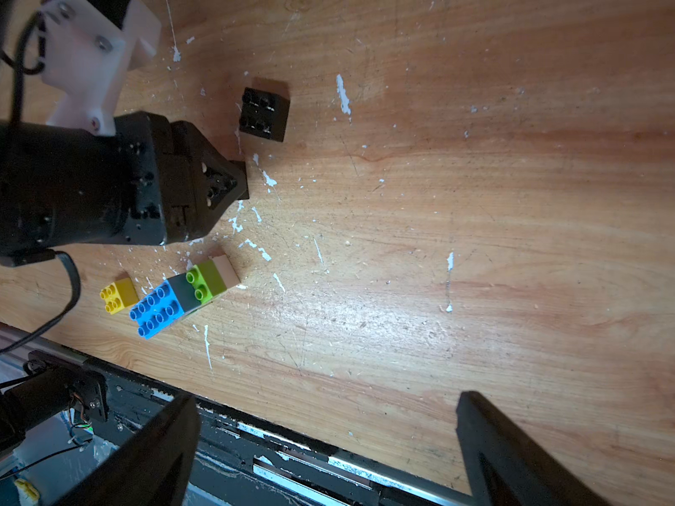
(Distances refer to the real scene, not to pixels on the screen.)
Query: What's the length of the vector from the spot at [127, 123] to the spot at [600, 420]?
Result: approximately 13.2 inches
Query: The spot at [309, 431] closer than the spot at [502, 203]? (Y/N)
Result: N
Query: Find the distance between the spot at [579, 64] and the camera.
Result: approximately 6.4 inches
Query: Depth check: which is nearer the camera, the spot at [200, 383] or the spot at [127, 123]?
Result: the spot at [127, 123]
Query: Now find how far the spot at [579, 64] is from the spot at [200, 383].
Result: approximately 16.6 inches
